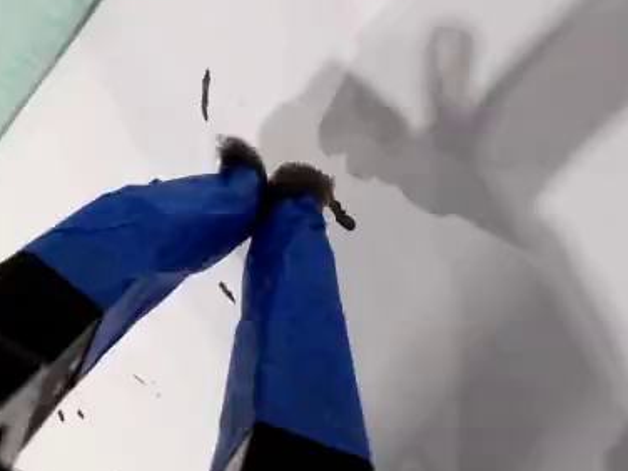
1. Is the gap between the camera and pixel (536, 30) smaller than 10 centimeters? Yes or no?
no
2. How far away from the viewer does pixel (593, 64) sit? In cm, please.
14.5 centimeters
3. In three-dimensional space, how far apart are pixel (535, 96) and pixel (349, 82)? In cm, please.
3.9 centimeters
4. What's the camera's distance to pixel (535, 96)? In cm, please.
15.2 centimeters
